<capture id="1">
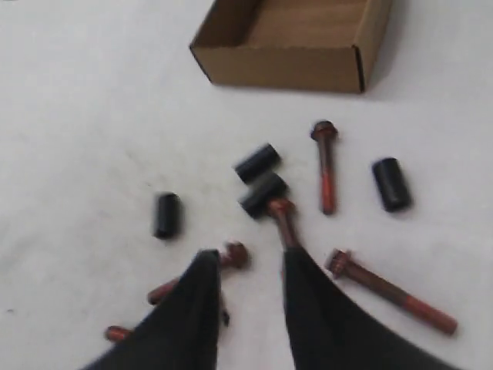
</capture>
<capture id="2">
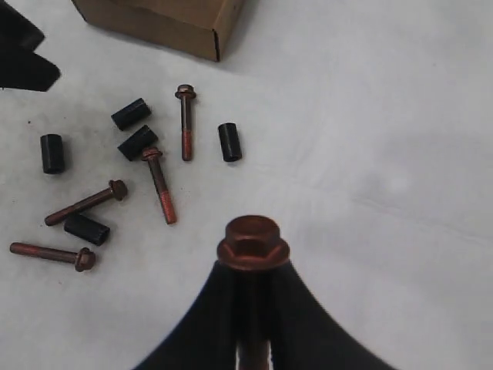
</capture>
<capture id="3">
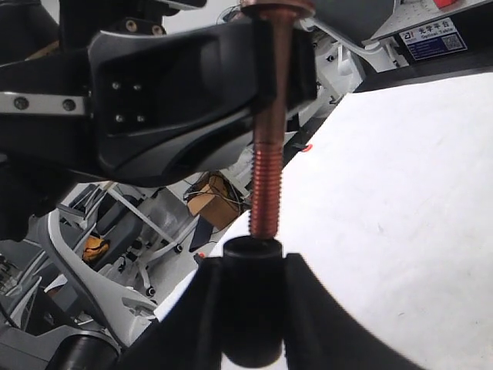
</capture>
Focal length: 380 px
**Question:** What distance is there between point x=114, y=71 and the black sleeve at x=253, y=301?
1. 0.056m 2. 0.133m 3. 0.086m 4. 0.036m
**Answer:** 3.

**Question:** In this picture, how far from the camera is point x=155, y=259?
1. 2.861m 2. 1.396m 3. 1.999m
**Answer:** 1.

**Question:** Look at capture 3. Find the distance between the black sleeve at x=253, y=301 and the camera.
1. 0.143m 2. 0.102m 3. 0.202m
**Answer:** 2.

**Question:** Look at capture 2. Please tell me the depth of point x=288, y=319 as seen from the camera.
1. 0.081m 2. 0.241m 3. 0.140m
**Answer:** 1.

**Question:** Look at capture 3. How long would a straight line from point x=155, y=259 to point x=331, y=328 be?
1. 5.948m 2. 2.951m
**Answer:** 2.

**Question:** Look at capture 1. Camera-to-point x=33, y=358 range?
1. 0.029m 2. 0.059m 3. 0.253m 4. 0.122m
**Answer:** 3.

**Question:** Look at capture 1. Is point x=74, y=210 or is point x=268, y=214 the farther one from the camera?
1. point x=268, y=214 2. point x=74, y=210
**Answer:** 2.

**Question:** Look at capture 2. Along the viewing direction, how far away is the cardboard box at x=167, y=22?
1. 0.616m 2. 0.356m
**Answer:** 2.

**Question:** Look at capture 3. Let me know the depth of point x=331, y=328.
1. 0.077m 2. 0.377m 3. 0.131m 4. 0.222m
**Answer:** 1.

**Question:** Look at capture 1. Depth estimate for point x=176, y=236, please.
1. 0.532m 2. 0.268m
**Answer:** 2.

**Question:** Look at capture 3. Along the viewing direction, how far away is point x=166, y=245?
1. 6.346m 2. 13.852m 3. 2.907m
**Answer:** 3.

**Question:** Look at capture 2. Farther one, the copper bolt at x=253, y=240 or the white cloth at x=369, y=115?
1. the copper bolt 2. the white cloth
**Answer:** 2.

